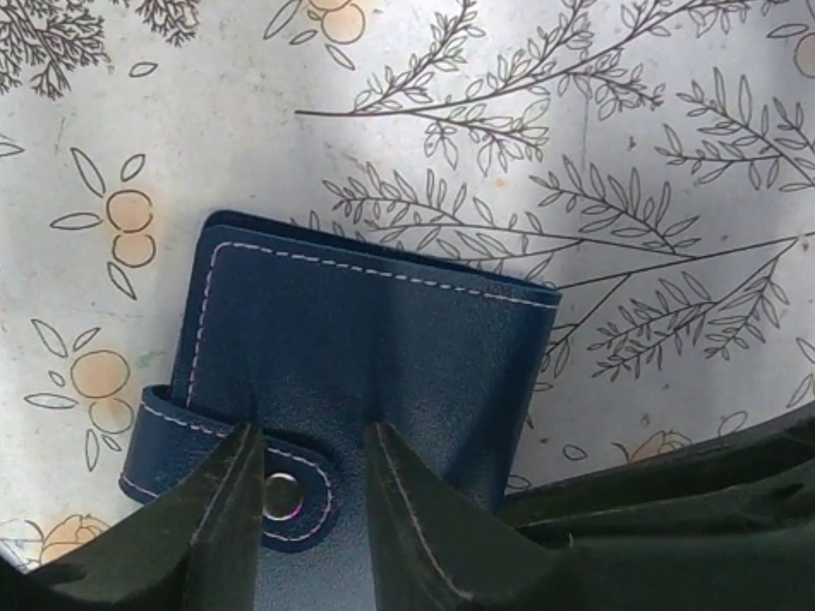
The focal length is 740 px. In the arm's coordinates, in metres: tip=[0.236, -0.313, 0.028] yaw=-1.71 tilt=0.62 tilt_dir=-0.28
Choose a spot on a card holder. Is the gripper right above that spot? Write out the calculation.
Card holder: at (352, 335)
Where the gripper would land: (312, 408)
Error right in the image ≈ 0.009 m
Error up in the image ≈ 0.016 m
Image right, in the arm's axes = (cos(yaw), sin(yaw)) = (cos(-1.71), sin(-1.71)) = (-0.139, -0.990)
Image up, in the arm's axes = (-sin(yaw), cos(yaw)) = (0.990, -0.139)
Move = error right × image right + error up × image up = 0.009 × (-0.139, -0.990) + 0.016 × (0.990, -0.139) = (0.015, -0.011) m
Target = tip + move = (0.236, -0.313) + (0.015, -0.011) = (0.251, -0.324) m
Distance to move = √(0.015² + (-0.011)²) = 0.019 m
Lined up (within 0.02 m)? 0.019 < 0.02, so yes
